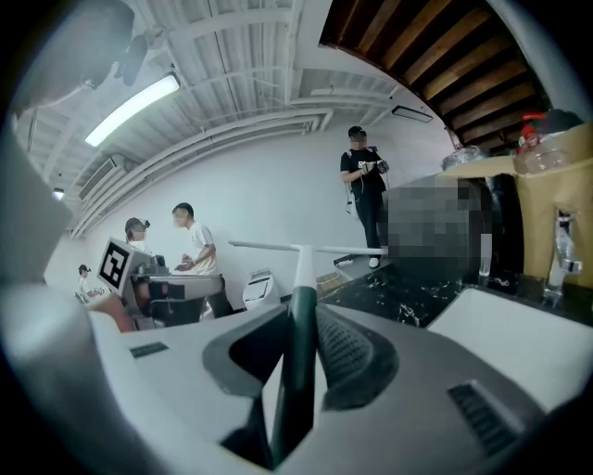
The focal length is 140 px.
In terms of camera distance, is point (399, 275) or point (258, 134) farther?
point (258, 134)

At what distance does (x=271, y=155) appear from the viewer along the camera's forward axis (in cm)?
197.5

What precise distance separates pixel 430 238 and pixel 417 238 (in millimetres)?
87

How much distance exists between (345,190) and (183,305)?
235.5 centimetres

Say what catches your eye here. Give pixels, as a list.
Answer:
- blade [279,248]
- dark green handle [295,366]

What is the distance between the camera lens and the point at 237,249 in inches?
76.95

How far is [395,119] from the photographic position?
2319mm

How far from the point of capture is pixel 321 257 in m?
2.153

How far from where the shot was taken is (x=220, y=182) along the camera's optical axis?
1.886 meters

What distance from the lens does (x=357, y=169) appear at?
5.197 ft

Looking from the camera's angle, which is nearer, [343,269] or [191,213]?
[191,213]

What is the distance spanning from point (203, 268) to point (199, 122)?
201.3 centimetres

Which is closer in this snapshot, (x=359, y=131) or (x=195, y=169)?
(x=359, y=131)

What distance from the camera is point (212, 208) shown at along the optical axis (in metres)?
1.885

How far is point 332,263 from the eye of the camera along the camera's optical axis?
7.169 feet

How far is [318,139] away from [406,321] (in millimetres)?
2584

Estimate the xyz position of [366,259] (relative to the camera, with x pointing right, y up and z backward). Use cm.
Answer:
(101.8, -35.7, -200.8)

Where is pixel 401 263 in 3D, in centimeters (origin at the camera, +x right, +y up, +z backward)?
(37.3, -10.3, -44.3)
